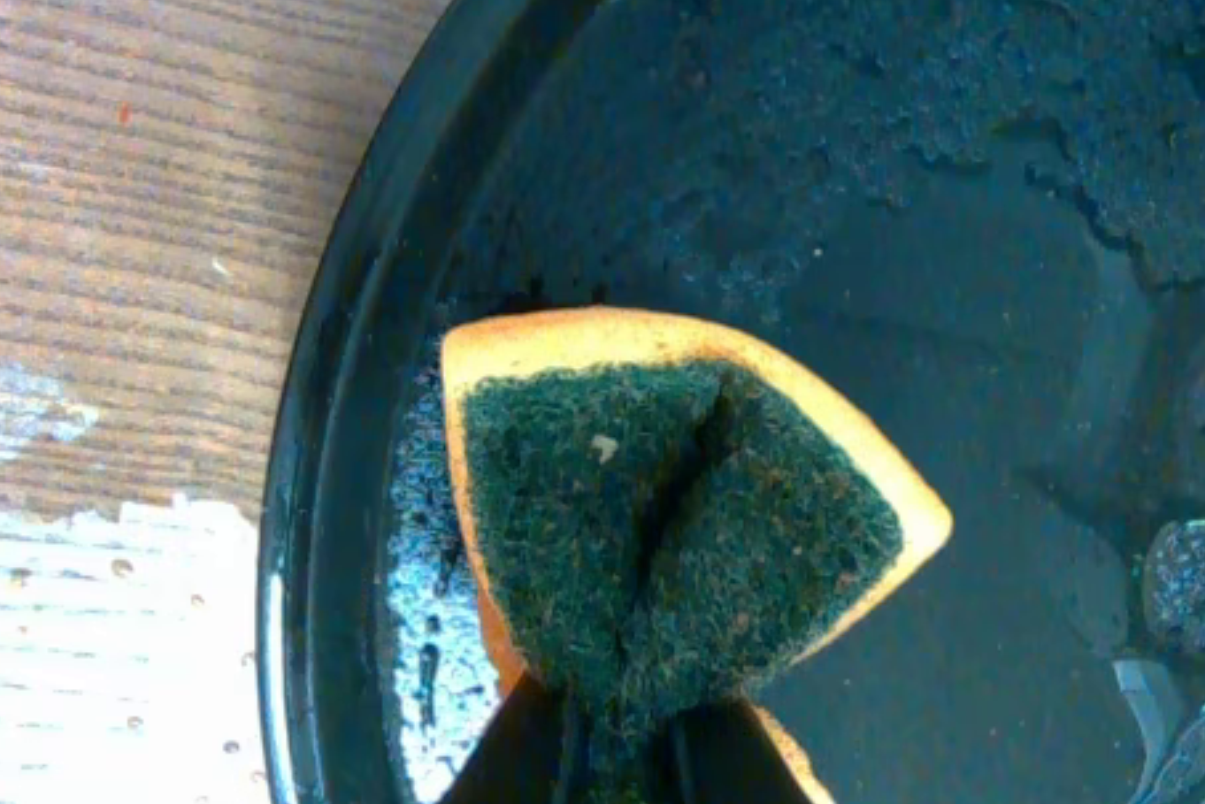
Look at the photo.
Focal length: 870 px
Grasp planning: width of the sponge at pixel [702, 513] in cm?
I'd estimate 4.4 centimetres.

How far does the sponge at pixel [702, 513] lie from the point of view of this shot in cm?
Its depth is about 8.9 centimetres.

